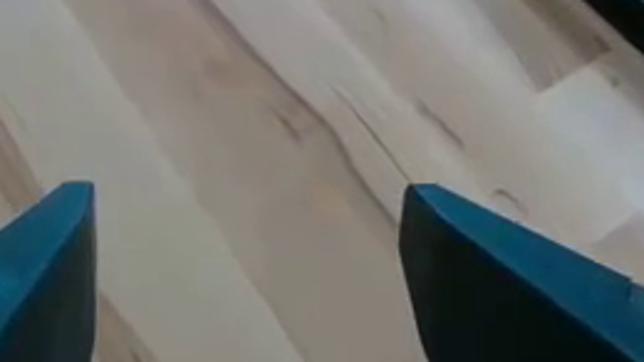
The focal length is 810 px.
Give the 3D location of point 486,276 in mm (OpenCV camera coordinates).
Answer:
(16, 10, 89)

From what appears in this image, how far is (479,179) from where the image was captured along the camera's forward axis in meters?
0.30

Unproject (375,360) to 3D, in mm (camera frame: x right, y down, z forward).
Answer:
(15, 55, 265)

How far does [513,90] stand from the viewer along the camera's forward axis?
1.047 ft

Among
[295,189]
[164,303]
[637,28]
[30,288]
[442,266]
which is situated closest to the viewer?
[30,288]

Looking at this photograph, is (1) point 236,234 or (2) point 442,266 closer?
(2) point 442,266

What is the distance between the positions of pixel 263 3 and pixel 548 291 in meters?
0.26

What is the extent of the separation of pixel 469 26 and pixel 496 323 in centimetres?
25.6

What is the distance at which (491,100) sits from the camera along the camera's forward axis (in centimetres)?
31.5

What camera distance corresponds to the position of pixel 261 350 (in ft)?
0.85

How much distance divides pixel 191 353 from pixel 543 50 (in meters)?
0.18

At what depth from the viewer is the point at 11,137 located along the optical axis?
0.905 ft

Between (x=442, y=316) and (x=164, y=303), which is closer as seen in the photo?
(x=442, y=316)

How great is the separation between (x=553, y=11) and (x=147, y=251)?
0.626 feet

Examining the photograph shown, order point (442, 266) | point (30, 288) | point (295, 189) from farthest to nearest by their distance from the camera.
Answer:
point (295, 189) > point (442, 266) > point (30, 288)

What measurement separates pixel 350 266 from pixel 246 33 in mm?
99

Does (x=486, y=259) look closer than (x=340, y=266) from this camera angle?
Yes

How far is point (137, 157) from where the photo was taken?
0.28 metres

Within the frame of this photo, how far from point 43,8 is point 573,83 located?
207mm

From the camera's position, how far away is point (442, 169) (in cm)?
29.9

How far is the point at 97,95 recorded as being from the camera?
0.29 meters

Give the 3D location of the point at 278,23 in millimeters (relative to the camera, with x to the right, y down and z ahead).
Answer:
(-18, -62, 316)

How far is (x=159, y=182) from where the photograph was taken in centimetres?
27.9
